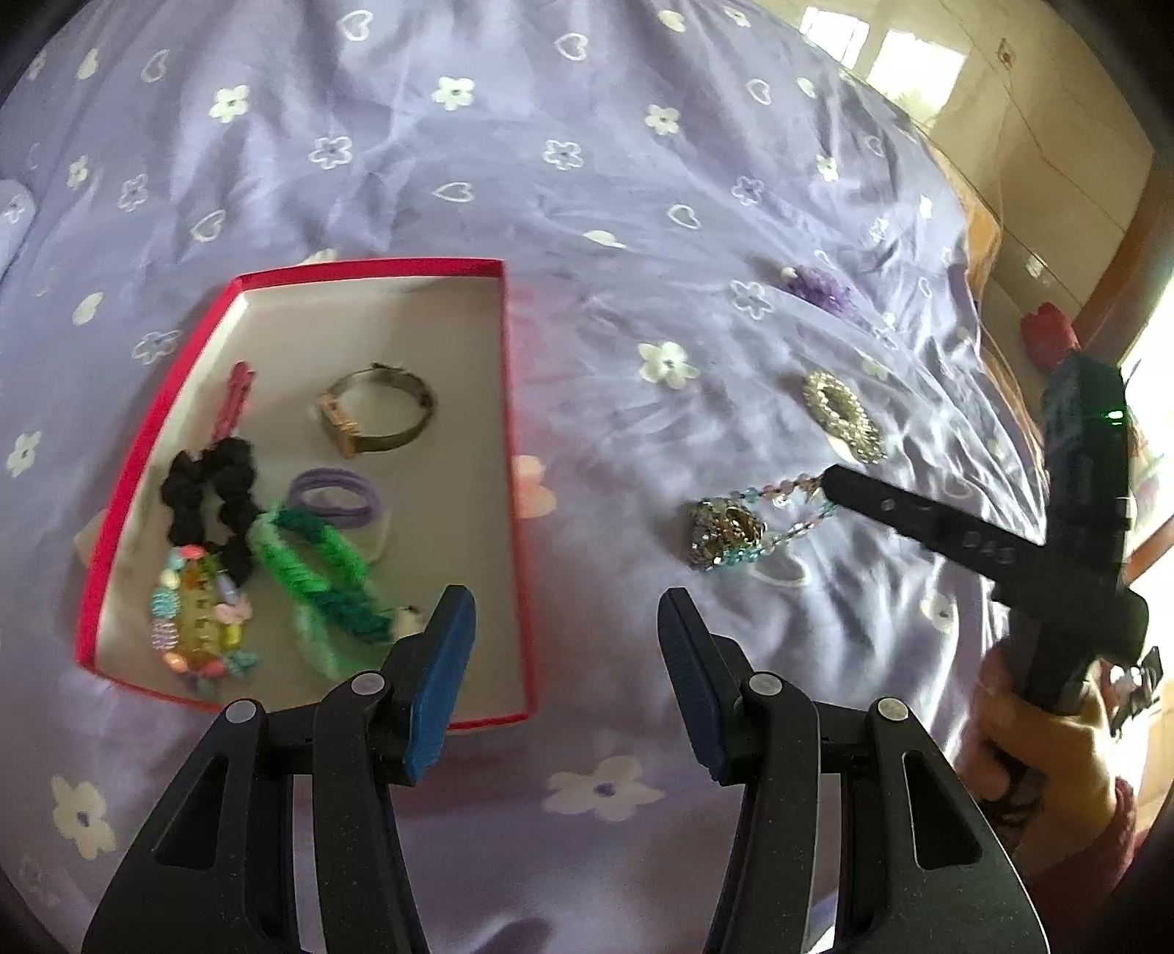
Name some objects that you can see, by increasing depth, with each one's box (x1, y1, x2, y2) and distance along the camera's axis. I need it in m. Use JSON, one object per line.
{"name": "black hair scrunchie", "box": [161, 437, 262, 586], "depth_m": 0.175}
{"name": "purple hair tie", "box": [286, 467, 383, 530], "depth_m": 0.180}
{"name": "wristwatch", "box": [317, 363, 437, 459], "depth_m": 0.199}
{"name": "red hair clip", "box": [210, 361, 256, 445], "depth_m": 0.211}
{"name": "purple hair tie", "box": [781, 266, 853, 317], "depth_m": 0.392}

